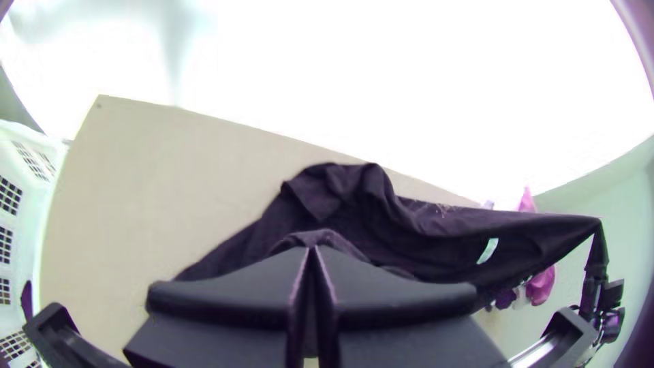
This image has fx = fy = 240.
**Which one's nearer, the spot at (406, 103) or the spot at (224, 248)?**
The spot at (224, 248).

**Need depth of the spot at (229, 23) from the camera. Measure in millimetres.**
About 267 millimetres.

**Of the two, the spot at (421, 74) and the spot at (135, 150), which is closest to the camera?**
The spot at (135, 150).

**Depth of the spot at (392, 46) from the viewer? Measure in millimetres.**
About 297 millimetres.

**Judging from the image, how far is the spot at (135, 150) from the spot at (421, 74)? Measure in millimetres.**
About 478 millimetres.

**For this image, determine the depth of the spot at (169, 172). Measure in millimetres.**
About 293 millimetres.

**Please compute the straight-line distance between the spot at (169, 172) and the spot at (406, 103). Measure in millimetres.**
About 434 millimetres.

